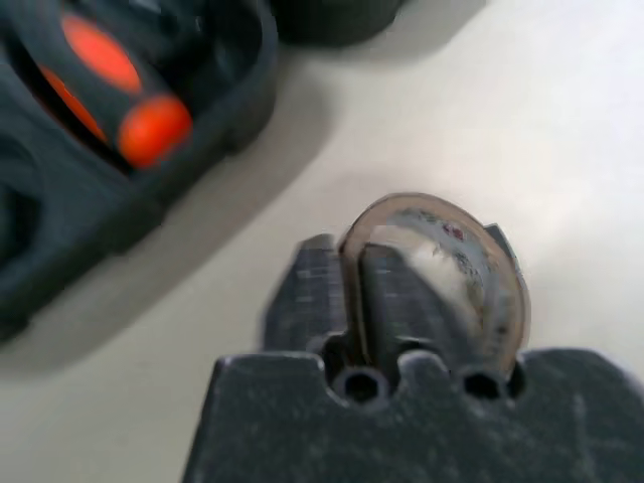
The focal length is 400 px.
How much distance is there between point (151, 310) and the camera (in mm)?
107

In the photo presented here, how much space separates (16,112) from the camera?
0.104 meters

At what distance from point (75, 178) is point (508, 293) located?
0.379 ft

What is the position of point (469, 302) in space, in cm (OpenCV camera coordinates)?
(4.4, 1.8, 11.9)

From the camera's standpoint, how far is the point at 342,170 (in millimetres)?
121

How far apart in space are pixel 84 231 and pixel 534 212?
11.9cm

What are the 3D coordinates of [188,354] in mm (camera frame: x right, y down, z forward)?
(-34, 29, 102)

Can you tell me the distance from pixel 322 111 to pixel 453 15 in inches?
2.47

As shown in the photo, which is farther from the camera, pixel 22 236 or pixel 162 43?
pixel 162 43

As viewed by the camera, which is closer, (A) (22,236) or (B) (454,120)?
(A) (22,236)

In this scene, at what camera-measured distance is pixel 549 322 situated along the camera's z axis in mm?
101

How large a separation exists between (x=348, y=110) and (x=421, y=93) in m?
0.025

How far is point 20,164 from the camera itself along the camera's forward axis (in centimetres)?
10.2

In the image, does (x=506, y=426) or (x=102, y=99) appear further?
(x=102, y=99)

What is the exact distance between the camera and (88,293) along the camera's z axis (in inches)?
4.32

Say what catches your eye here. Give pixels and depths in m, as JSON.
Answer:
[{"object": "small dark tape roll", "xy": [443, 268], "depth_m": 0.124}]

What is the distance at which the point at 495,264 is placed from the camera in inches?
4.28

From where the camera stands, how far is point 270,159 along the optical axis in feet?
0.409
